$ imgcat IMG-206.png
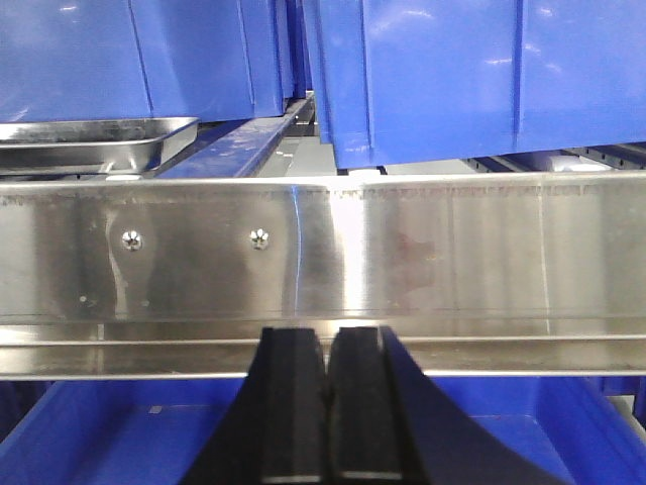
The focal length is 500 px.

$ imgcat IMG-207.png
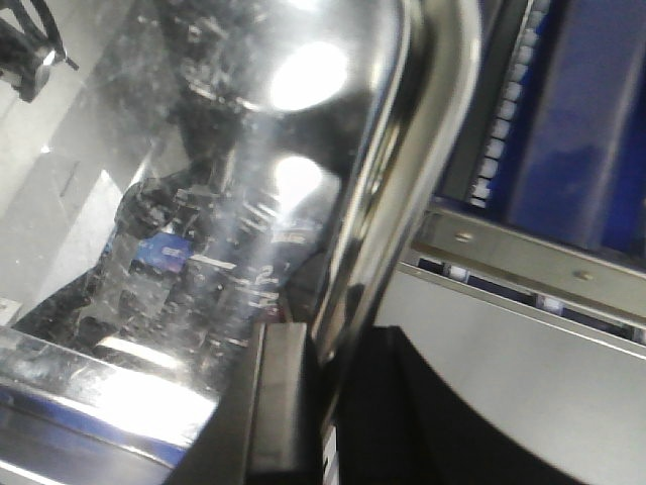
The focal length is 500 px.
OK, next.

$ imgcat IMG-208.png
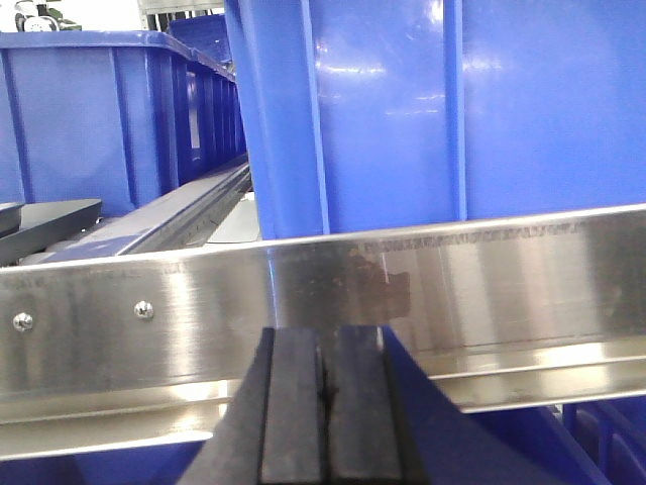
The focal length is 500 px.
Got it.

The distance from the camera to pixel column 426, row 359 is 9.5 inches.
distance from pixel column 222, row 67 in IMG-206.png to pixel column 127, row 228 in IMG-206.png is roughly 12.5 inches
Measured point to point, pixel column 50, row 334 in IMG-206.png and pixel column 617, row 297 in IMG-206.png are 10.5 inches apart.
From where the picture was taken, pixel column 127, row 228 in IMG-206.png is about 8.8 inches away.
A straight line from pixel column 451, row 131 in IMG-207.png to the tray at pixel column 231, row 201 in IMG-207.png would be 2.9 inches long.
